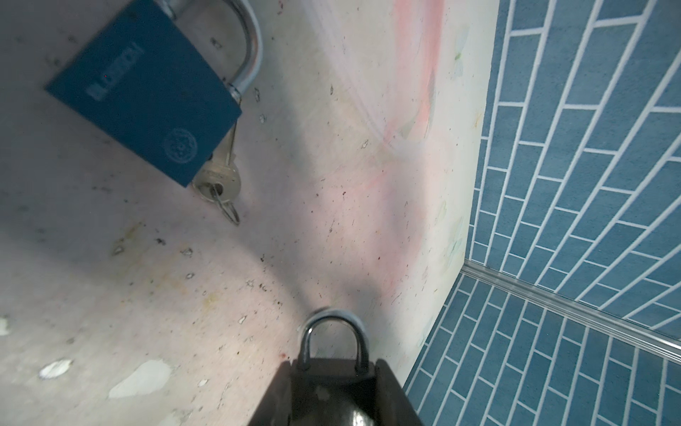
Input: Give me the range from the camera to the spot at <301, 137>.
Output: ~12.9 cm
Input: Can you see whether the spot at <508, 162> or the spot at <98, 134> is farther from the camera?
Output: the spot at <508, 162>
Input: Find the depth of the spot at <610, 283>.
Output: ~50.0 cm
